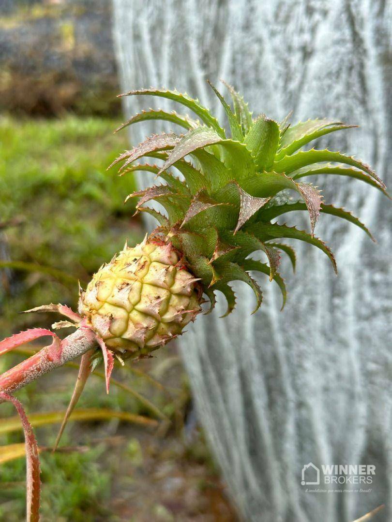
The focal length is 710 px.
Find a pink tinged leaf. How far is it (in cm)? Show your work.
Position in the image: (76, 391)
Edge pixels: (54, 451), (92, 350)
Size in pixels = √((92 − 54)² + (451 − 350)²) = 108 px
Physical size ≈ 5.8 cm
Depth = focal length × physical size ÷ size in pixels = 710 × 5.8 ÷ 108 = 38.1 cm
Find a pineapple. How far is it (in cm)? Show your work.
Position in the image: (210, 216)
Edge pixels: (98, 333), (324, 118)
Size in pixels = √((324 − 98)² + (333 − 118)²) = 312 px
Physical size ≈ 17.3 cm
Depth = focal length × physical size ÷ size in pixels = 710 × 17.3 ÷ 312 = 39.4 cm
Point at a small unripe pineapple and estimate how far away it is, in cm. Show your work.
Position in the image: (141, 298)
Edge pixels: (97, 332), (184, 265)
Size in pixels = √((184 − 97)² + (332 − 265)²) = 110 px
Physical size ≈ 6.0 cm
Depth = focal length × physical size ÷ size in pixels = 710 × 6.0 ÷ 110 = 38.7 cm
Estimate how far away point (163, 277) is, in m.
0.384
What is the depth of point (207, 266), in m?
0.398
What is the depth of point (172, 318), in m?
0.380
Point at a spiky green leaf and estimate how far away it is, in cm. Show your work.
Position in the image: (324, 209)
Edge pixels: (266, 209), (368, 229)
Size in pixels = √((368 − 266)² + (229 − 209)²) = 104 px
Physical size ≈ 6.0 cm
Depth = focal length × physical size ÷ size in pixels = 710 × 6.0 ÷ 104 = 41.0 cm
